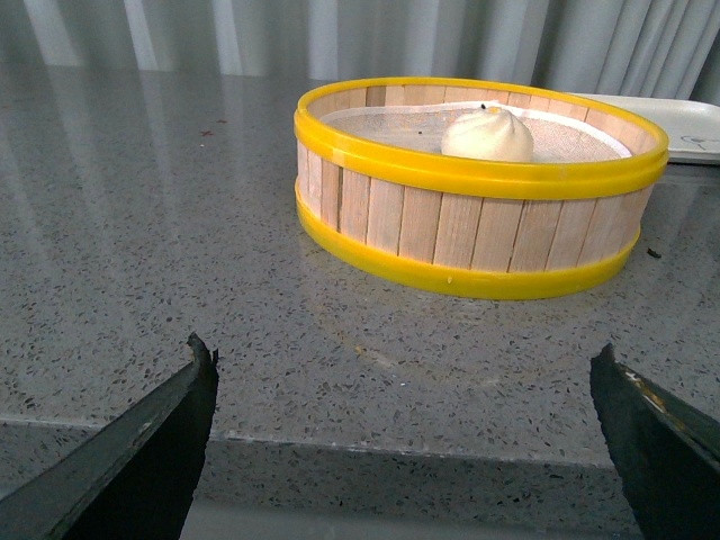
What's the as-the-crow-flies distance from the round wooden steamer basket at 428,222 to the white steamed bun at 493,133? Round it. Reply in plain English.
9cm or so.
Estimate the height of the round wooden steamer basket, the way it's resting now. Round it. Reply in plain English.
It's 6cm tall.
